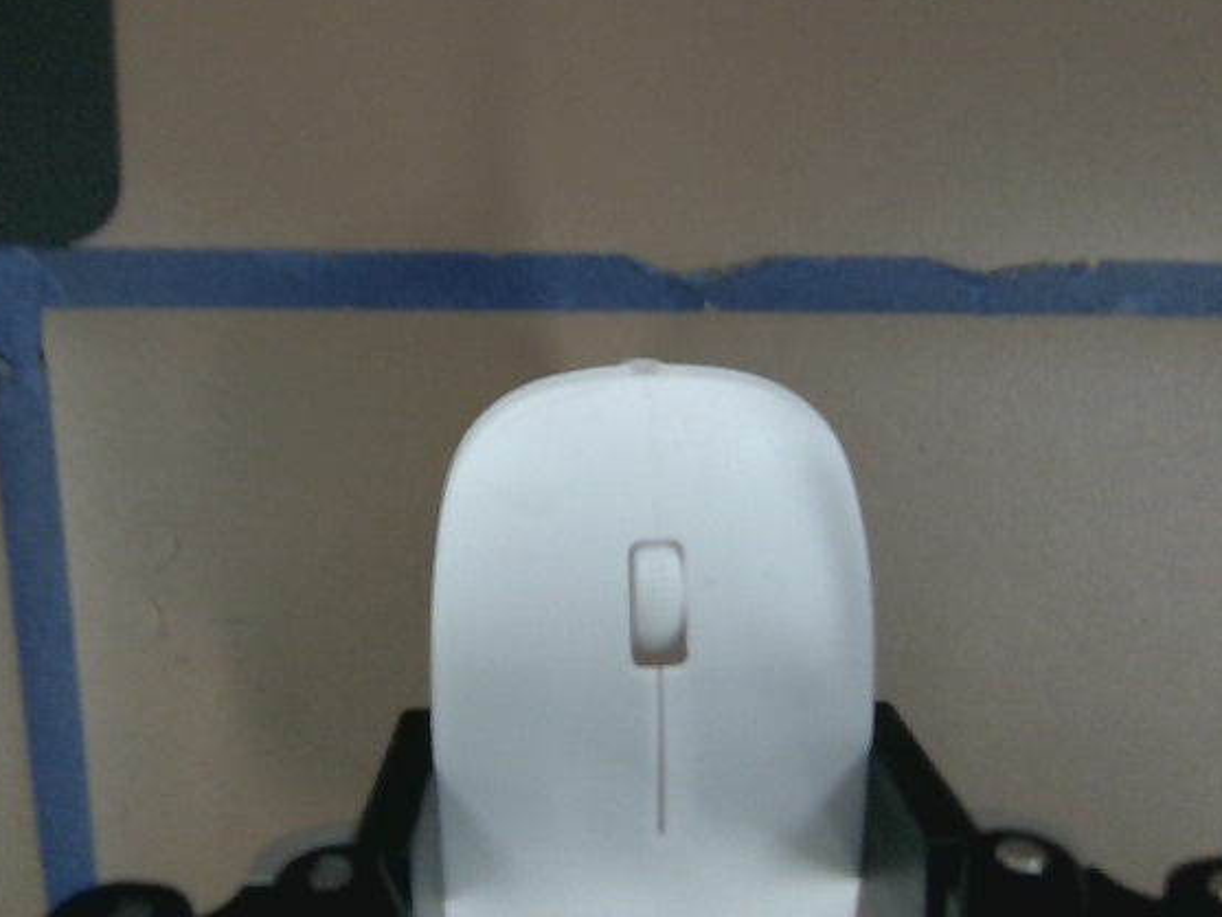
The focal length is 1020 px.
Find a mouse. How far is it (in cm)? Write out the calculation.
Pixel: (654, 648)
Edges: (433, 638), (872, 638)
Size in the image = 872 − 433 = 439 px
Physical size ≈ 6.1 cm
Depth = focal length × physical size ÷ size in the image = 1020 × 6.1 ÷ 439 = 14.2 cm
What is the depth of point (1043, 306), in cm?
19.0
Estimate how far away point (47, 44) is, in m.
0.16
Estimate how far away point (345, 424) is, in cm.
17.8
